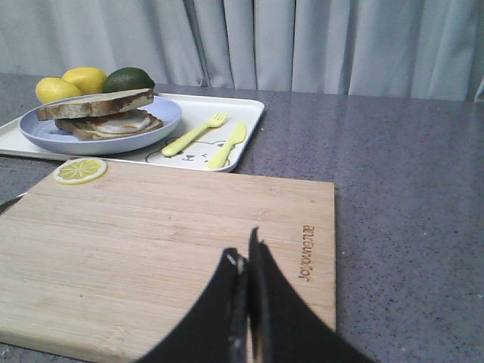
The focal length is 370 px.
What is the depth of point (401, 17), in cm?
65.1
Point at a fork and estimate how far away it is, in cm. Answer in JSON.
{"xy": [170, 150], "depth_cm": 51.0}
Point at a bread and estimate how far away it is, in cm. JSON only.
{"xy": [115, 102], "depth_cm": 48.6}
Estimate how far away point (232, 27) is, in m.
0.715
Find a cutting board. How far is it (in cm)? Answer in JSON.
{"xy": [108, 257], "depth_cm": 32.1}
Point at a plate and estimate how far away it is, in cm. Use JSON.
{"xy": [44, 139], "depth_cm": 47.6}
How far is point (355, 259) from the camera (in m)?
0.336
